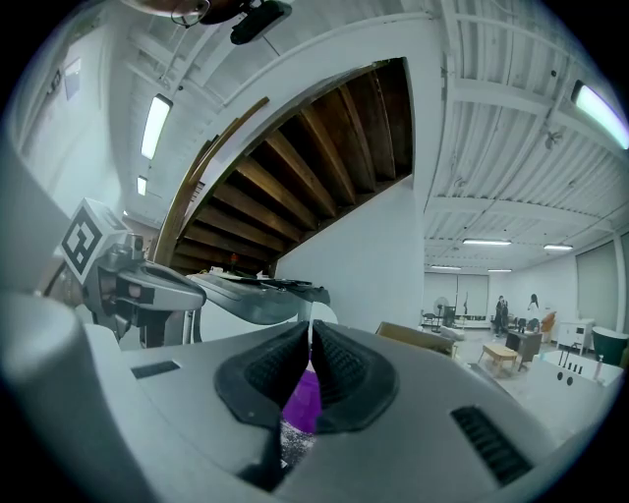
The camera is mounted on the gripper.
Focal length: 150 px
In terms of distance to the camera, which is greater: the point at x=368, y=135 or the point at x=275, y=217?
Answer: The point at x=275, y=217.
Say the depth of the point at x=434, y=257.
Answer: 10.6 ft.
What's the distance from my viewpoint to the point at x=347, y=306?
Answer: 5.0 ft.
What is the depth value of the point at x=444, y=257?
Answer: 10.2 ft.
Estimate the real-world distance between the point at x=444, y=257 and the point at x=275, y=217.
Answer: 13.4 ft.
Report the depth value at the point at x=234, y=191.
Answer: 3.5 ft.
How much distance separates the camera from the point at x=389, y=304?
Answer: 4.5 ft.
